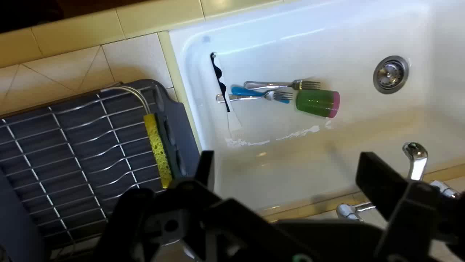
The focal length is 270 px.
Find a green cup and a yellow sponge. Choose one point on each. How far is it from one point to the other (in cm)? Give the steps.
Green cup: at (317, 102), depth ≈ 63.1 cm
Yellow sponge: at (149, 117), depth ≈ 40.5 cm
Offset across the image ≈ 32.9 cm
Depth offset = 63.1 − 40.5 = 22.6 cm
Total distance = √(offset across the image² + depth offset²) = √(32.9² + 22.6²) = 39.9 cm
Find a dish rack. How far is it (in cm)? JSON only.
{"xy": [76, 154], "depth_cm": 49.9}
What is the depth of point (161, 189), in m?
0.545
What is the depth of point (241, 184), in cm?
67.0
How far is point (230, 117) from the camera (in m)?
0.653
